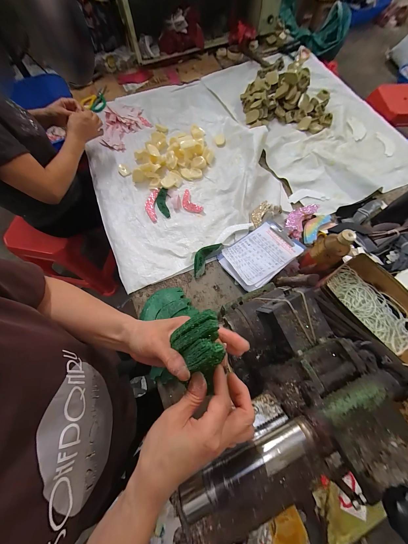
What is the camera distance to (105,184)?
734 millimetres

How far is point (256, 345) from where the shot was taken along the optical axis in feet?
1.37

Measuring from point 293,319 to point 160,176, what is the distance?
66.1cm

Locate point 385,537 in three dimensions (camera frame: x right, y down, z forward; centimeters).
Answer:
(82.5, 121.0, 92.4)

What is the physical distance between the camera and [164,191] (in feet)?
2.35

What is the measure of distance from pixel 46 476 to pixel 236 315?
0.33 m

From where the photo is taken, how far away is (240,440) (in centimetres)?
21.5

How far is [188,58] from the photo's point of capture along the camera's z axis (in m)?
1.02

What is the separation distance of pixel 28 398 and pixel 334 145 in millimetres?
1117

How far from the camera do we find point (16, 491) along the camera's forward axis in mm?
151

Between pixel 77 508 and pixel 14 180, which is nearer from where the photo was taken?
pixel 77 508

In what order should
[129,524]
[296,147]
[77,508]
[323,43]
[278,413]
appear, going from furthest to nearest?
1. [323,43]
2. [296,147]
3. [278,413]
4. [77,508]
5. [129,524]

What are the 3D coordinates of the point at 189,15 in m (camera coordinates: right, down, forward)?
(-0.062, -1.083, 0.858)

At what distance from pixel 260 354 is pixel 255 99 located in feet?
3.34

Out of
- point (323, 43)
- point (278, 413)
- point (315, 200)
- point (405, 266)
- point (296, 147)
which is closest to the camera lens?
point (278, 413)

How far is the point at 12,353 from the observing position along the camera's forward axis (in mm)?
182

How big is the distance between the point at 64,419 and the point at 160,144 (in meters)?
0.85

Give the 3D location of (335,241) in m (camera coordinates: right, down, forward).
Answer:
(0.311, -0.072, 0.482)

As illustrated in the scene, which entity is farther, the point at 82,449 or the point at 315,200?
the point at 315,200

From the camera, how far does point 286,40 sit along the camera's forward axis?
3.642 ft

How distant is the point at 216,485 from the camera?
9.37 inches

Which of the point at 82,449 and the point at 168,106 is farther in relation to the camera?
the point at 168,106

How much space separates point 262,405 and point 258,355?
0.519ft
